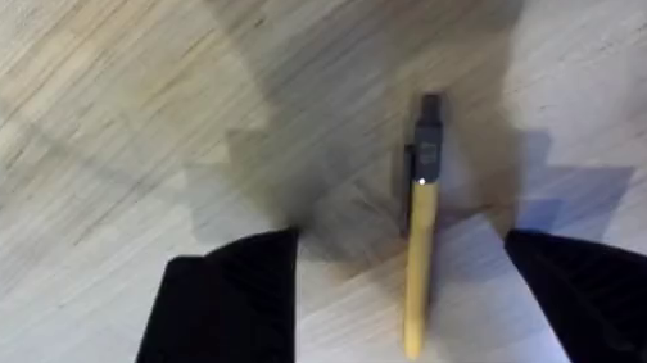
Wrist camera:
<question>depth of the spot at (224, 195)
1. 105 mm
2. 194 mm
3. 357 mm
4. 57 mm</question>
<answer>2</answer>
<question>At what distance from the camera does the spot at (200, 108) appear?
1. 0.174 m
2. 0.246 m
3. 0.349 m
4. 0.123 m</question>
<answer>1</answer>
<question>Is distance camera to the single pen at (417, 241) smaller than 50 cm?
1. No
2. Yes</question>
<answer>2</answer>
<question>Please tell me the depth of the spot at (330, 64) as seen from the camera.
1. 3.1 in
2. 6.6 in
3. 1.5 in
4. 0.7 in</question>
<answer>2</answer>
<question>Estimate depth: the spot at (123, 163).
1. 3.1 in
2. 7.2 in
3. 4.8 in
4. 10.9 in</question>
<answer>2</answer>
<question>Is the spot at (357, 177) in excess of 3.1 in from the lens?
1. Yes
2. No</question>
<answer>1</answer>
